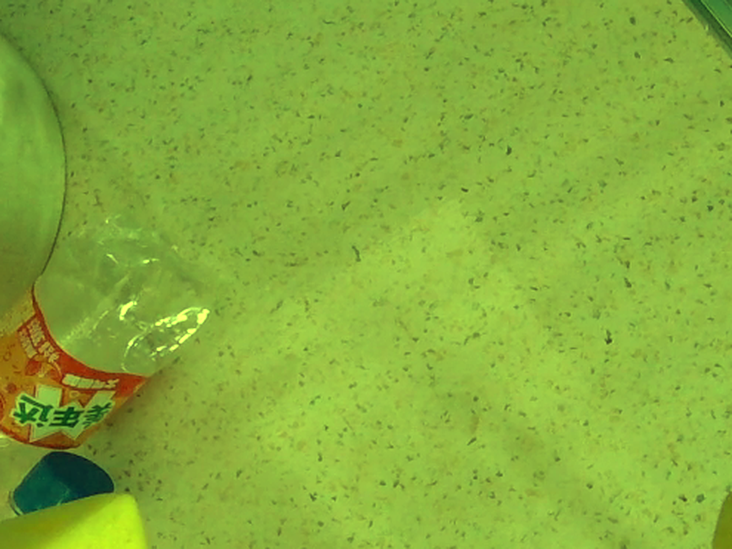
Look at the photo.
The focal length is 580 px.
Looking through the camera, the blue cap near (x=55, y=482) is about twenty-one centimetres away.
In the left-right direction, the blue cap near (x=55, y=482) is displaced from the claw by fourteen centimetres to the left.
